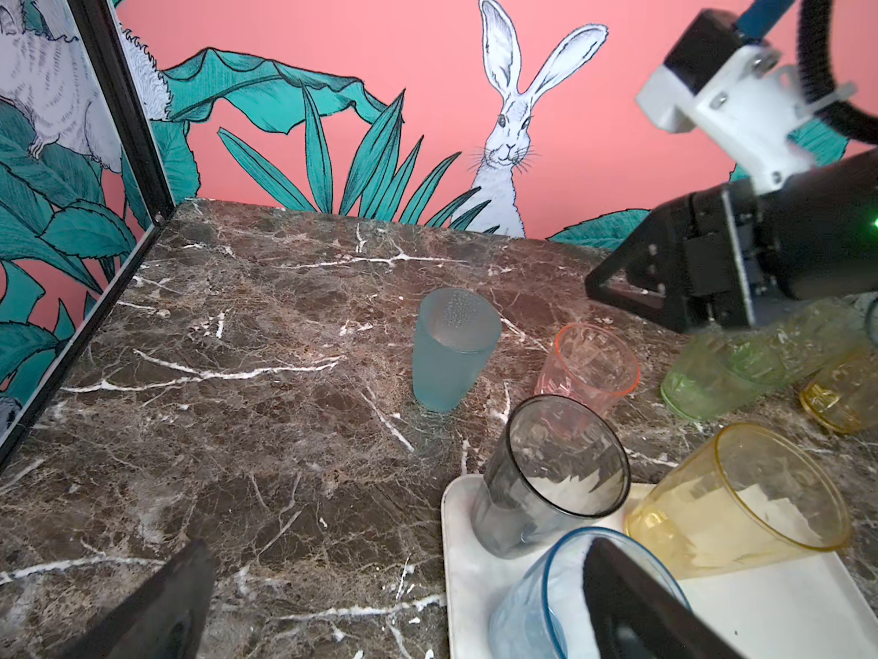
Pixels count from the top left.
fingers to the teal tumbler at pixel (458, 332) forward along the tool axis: 0.260 m
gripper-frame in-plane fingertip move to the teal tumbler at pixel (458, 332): 0.062 m right, then 0.070 m down
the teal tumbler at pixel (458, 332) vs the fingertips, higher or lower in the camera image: higher
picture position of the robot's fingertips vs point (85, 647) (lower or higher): higher
